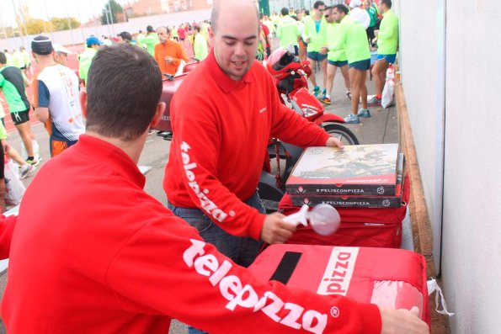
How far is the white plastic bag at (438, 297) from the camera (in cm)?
204.6
